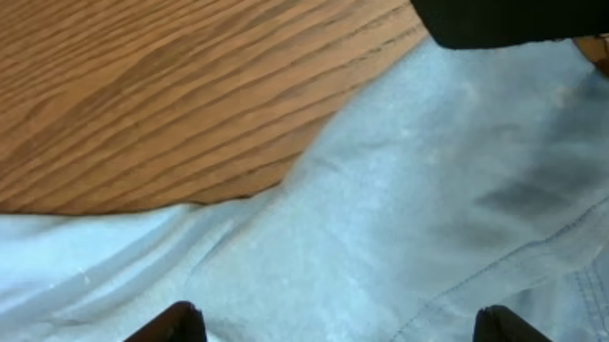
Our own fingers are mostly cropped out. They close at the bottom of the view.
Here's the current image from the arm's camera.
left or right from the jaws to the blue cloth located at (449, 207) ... Right.
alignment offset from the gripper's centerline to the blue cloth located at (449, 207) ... 48 millimeters to the right; 49 millimeters down.
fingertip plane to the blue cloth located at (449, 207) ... 123 millimeters.
